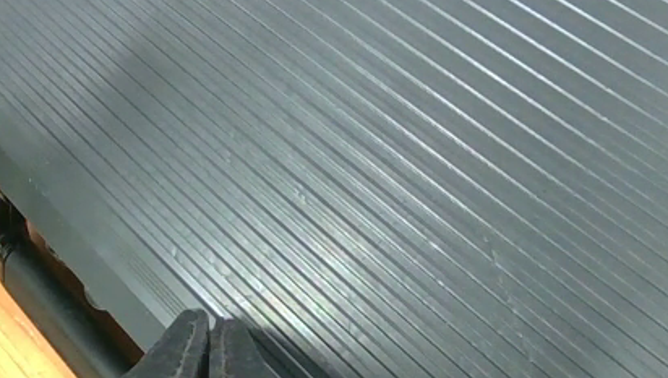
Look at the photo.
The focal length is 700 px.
<question>Please report the distance between the lens and the point at (302, 351). [cm]</question>
<answer>Maybe 14 cm.</answer>
<question>Is the point at (492, 244) more than 7.5 cm from where the picture was taken? (yes/no)</question>
<answer>yes</answer>
<question>Is the point at (51, 104) farther from the camera than the point at (644, 214)? (yes/no)</question>
<answer>yes</answer>
<question>what's the real distance the point at (492, 244) to the point at (667, 326)
[cm]</question>
<answer>About 3 cm, straight-line.</answer>
<question>Estimate the distance between the camera and the point at (667, 326). [cm]</question>
<answer>The camera is 13 cm from the point at (667, 326).</answer>
<question>depth of the point at (556, 172)
[cm]</question>
<answer>The point at (556, 172) sits about 14 cm away.</answer>
